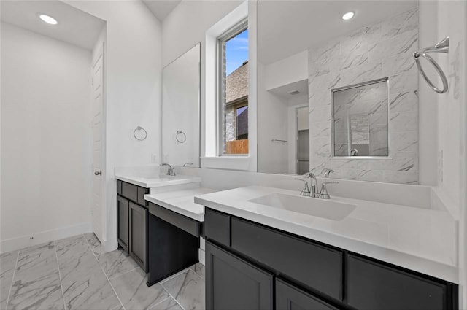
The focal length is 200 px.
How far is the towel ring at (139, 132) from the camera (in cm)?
244.1
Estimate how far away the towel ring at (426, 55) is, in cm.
63.8
